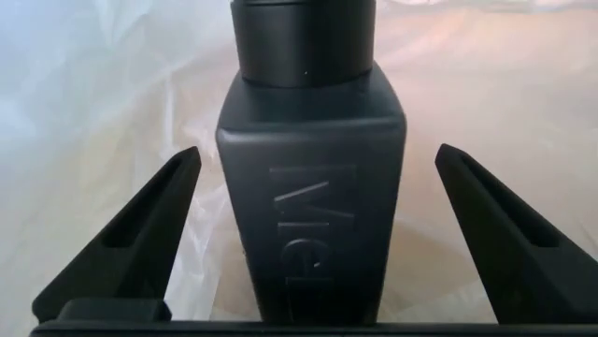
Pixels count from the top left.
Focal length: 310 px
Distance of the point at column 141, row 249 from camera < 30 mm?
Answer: no
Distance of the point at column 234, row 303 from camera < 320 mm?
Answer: yes
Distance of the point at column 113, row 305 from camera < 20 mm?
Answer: no
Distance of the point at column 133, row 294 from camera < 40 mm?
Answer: no
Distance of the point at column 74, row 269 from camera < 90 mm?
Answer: yes
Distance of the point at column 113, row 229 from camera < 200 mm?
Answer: yes
